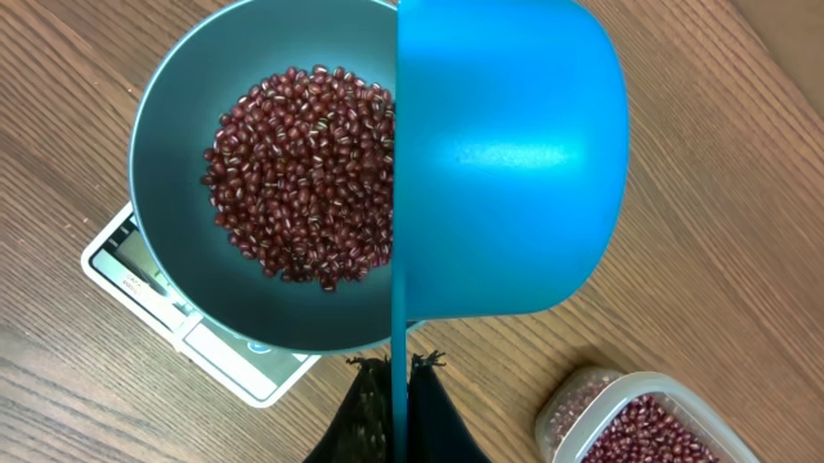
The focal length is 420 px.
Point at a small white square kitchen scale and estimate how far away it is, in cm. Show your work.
Pixel: (135, 278)
Edge pixels: (98, 234), (291, 386)
Span in pixels = sqrt((291 - 98)^2 + (386 - 234)^2) = 246 px
Actual span: about 15.2 cm
Distance = focal length * actual span / span in pixels = 420 * 15.2 / 246 = 26.0 cm
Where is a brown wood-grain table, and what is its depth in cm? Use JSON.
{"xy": [721, 142], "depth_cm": 34.3}
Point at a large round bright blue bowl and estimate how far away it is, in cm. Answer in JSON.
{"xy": [162, 153], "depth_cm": 19.2}
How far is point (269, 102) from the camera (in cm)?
22.7
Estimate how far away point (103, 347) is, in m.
0.270
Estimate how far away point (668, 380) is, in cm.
26.5
